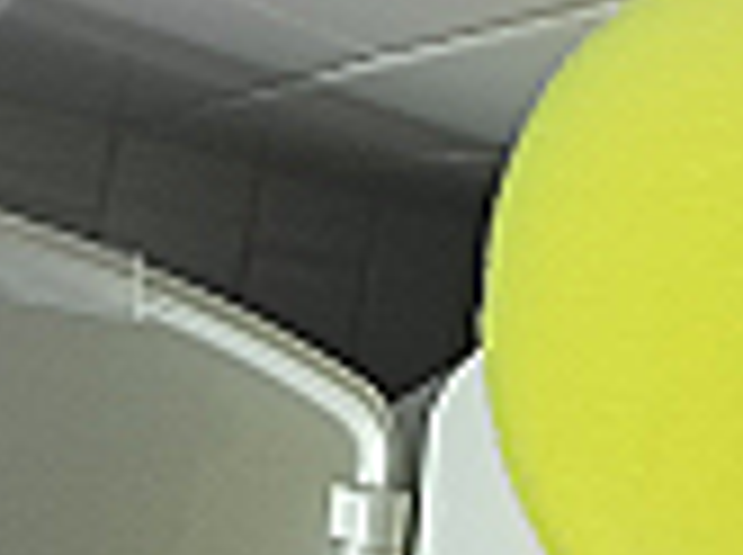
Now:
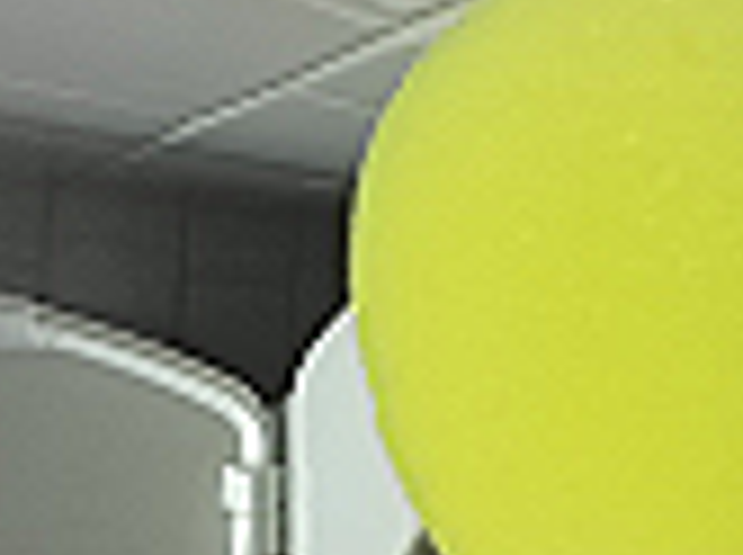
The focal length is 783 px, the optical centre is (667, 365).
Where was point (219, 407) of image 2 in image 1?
[334, 407]
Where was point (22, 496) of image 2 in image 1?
[97, 503]
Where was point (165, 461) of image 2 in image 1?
[270, 471]
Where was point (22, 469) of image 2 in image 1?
[101, 469]
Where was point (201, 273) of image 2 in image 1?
[269, 242]
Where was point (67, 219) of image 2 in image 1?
[131, 166]
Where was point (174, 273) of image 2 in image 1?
[240, 239]
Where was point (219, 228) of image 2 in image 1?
[294, 194]
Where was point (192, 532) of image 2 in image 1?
out of view
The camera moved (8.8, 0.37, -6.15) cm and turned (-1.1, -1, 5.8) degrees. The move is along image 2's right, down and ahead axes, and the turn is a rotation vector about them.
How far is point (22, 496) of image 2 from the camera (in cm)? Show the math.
Match in image 1: (97, 503)
Lens distortion: small
Corrected for the turn = (97, 503) rotated by (1.1, 1, -5.8) degrees = (136, 541)
Parallax in x = 136 − 22 = 114 px
Pixels from centre = 136 − 667 = -531 px
Depth = (focal length × move right − pixels from centre × move ahead) ÷ parallax = (783 × 8.8 − (-531) × (-6.15)) ÷ 114 = (6890.4 − 3265.65) ÷ 114 = 3624.75 ÷ 114 = 31.8 cm
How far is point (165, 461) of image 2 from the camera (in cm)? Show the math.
Match in image 1: (270, 471)
Lens distortion: small
Corrected for the turn = (270, 471) rotated by (1.1, 1, -5.8) degrees = (300, 493)
Parallax in x = 300 − 165 = 135 px
Pixels from centre = 300 − 667 = -367 px
Depth = (focal length × move right − pixels from centre × move ahead) ÷ parallax = (783 × 8.8 − (-367) × (-6.15)) ÷ 135 = (6890.4 − 2257.05) ÷ 135 = 4633.35 ÷ 135 = 34.3 cm
